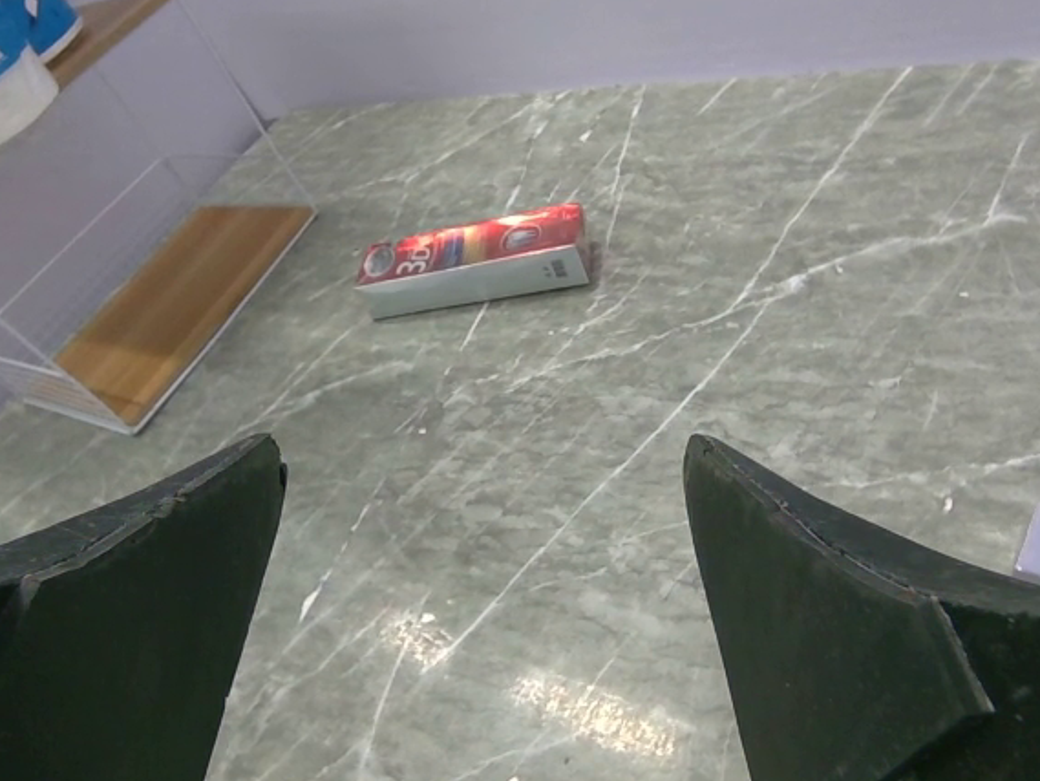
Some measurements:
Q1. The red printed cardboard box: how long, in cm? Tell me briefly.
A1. It's about 19.7 cm long.

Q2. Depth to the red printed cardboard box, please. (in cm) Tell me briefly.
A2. The red printed cardboard box sits about 55.5 cm away.

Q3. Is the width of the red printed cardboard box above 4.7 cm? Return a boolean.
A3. true

